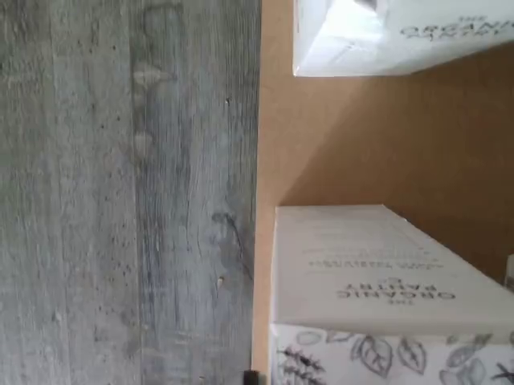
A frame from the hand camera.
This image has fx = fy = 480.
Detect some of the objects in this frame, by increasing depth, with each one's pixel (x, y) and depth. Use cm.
- white cardboard box: [361, 294], 12.8 cm
- white cardboard box: [332, 38], 14.3 cm
- brown cardboard sheet: [434, 147], 28.2 cm

